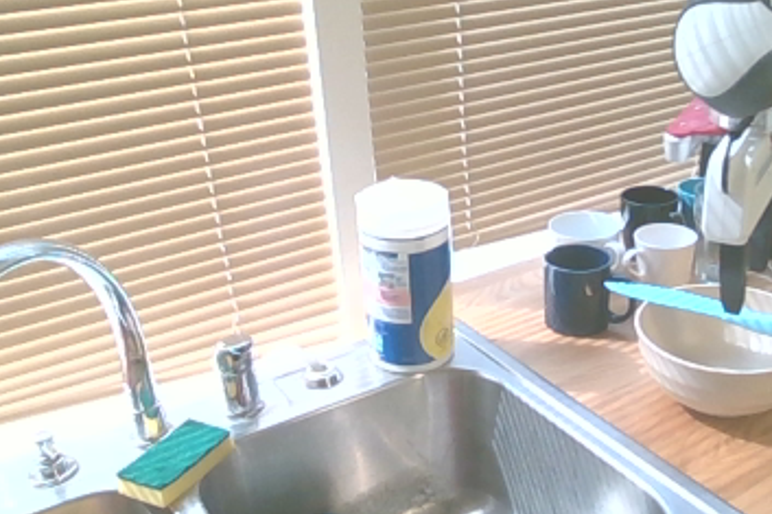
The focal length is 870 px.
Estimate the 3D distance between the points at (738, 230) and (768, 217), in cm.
15.1
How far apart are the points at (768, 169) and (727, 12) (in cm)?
22.1
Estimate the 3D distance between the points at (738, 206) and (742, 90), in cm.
14.0
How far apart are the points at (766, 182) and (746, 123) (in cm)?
7.0
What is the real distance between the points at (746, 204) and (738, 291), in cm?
11.5
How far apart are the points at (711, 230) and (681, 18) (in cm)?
18.8
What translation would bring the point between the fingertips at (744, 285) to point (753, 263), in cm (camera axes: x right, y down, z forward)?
1.9, -2.0, 2.9
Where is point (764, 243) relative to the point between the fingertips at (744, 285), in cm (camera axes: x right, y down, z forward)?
2.4, -4.0, 1.3
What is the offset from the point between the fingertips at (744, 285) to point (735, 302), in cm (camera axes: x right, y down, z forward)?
-2.3, 1.4, -4.2
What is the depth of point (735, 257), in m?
0.758
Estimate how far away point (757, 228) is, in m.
0.841
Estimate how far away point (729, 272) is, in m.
0.771
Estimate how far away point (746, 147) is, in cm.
69.5
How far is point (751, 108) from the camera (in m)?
0.588
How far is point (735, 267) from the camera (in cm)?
76.5
